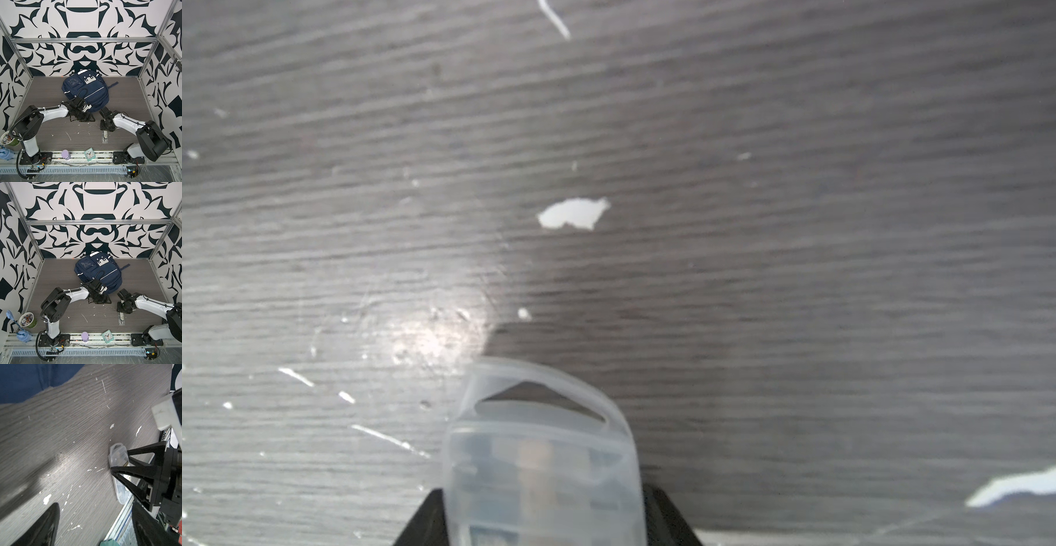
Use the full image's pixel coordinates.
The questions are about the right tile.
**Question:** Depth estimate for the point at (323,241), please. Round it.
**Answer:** Around 7cm

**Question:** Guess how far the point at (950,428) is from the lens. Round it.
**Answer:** Around 9cm

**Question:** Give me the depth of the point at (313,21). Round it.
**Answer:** Around 6cm

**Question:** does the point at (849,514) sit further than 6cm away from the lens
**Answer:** Yes

